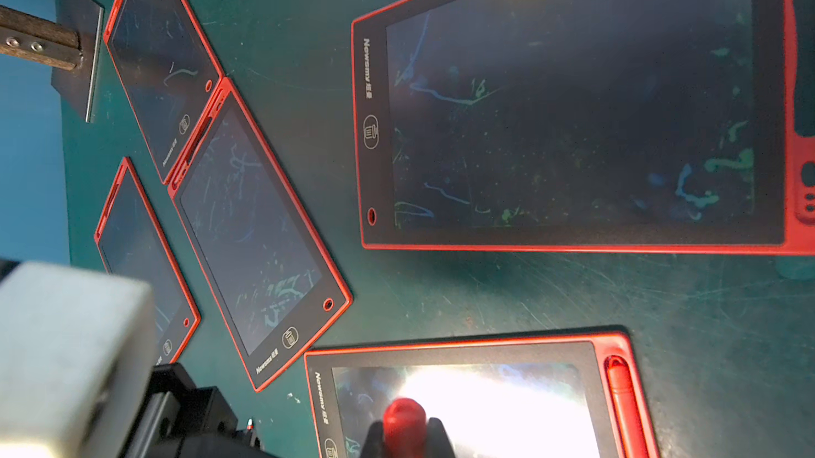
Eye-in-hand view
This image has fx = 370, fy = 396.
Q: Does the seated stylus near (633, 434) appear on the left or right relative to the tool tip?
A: right
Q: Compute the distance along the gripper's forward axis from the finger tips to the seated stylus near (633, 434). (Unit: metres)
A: 0.058 m
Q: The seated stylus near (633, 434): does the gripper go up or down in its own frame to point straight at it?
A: down
